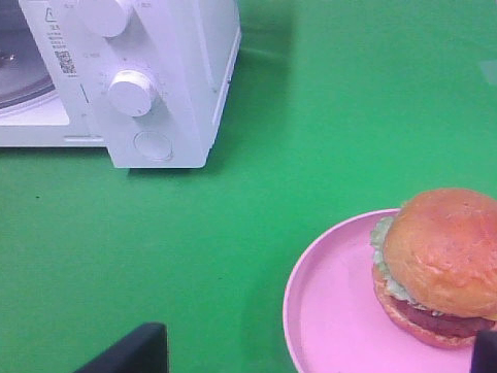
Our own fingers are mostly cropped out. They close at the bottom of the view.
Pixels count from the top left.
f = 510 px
**How far is the round white dial located at (132, 95) in front of your fingers, counting only the direction they point? Measure in cm.**
about 35.4 centimetres

**How far is the burger in front of your fingers, counting only the direction they point? Measure in cm.**
about 19.8 centimetres

**How far is the round flush button located at (153, 144) in front of your fingers, counting only the direction they point? Measure in cm.**
about 39.5 centimetres

**Is the round white dial located at (132, 95) higher or lower than the gripper's aim point in the wrist camera, and by what distance? Measure in cm.**
up by 2.0 centimetres

**What's the sideways correction so the jaws line up with the round white dial located at (132, 95)? Measure in cm.**
left by 15.5 centimetres

